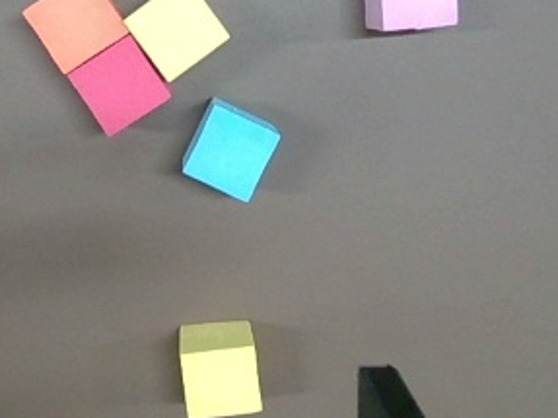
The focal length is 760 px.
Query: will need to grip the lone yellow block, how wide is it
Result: Roughly 6.5 cm.
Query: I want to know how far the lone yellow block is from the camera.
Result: Approximately 63.0 cm.
